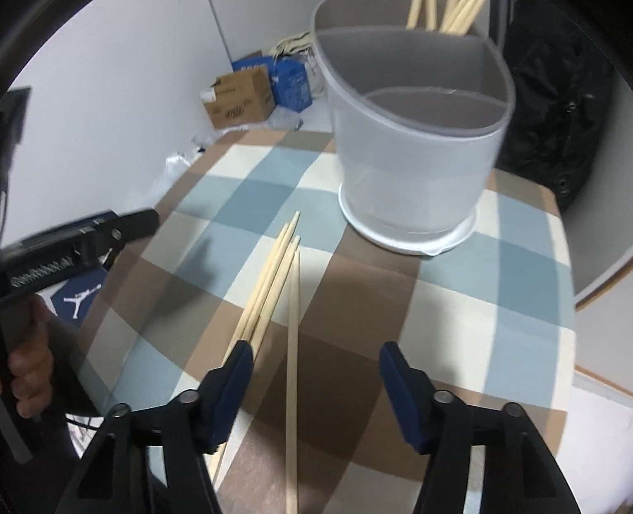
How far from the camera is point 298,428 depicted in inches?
4.86

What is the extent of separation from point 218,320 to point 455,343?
163 millimetres

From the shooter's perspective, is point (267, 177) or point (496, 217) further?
point (267, 177)

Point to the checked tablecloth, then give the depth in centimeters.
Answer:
(496, 282), 15.3 centimeters

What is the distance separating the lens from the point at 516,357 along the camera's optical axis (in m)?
0.12

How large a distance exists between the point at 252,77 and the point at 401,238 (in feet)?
3.26

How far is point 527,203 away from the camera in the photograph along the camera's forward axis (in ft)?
0.62

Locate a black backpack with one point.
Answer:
[559, 116]

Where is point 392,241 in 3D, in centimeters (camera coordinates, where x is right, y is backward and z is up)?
(5.2, -17.0, 1.1)

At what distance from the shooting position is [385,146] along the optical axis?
111 mm

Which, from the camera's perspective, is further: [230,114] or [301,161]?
[230,114]

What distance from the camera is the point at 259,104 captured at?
35.36 inches

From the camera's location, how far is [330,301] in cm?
16.8

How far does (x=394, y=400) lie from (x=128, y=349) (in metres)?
0.21

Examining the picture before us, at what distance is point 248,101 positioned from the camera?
886mm

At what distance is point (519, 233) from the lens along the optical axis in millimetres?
172

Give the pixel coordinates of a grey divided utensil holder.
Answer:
[414, 158]

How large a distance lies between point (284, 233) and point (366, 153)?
0.10m

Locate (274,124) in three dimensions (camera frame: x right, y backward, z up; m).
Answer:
(-0.179, -0.990, 0.580)

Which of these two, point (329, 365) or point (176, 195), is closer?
point (329, 365)
